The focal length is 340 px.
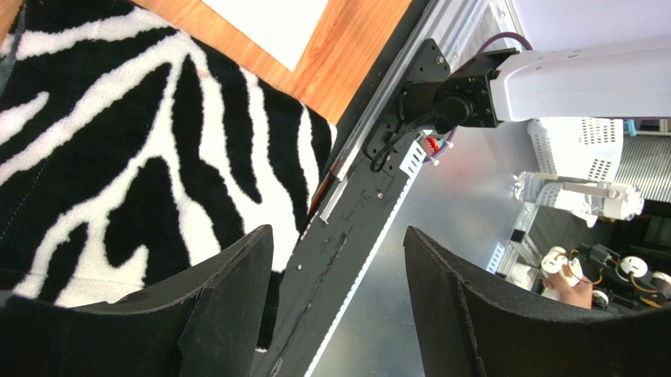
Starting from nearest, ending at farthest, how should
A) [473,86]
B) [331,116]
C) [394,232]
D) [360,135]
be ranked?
[473,86] → [331,116] → [360,135] → [394,232]

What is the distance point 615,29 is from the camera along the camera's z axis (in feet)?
1.842

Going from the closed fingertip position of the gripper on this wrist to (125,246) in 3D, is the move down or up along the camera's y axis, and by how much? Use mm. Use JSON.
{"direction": "down", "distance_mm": 22}

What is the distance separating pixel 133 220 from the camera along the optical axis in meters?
0.255

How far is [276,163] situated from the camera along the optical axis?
328 mm

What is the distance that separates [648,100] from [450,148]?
0.310 metres

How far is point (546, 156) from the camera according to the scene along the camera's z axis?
733 millimetres

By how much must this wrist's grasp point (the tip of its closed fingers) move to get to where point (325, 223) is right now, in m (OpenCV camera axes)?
(-0.018, 0.022, 0.283)

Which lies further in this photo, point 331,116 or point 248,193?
point 331,116

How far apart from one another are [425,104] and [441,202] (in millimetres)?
208

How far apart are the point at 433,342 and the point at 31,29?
0.983 feet

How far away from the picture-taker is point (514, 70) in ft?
1.084

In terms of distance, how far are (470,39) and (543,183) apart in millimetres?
367

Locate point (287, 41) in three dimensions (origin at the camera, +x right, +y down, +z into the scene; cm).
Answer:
(-5.6, -15.9, 35.9)

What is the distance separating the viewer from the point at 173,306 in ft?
0.208

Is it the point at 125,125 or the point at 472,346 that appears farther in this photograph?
the point at 125,125

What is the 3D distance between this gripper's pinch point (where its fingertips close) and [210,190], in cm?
18.5

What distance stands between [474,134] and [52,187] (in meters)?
0.584

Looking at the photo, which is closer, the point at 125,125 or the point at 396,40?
the point at 125,125

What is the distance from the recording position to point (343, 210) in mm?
446

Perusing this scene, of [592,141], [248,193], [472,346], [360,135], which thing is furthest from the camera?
[592,141]

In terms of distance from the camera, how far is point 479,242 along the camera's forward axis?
684mm

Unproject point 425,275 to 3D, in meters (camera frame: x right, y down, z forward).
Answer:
(0.028, 0.028, 0.112)

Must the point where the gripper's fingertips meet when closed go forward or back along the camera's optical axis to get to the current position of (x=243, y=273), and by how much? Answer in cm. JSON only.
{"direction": "back", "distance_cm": 4.7}

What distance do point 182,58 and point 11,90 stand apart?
0.355 feet

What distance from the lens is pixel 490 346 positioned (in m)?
0.064

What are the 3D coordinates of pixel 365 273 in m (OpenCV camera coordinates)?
(0.037, 0.118, 0.492)
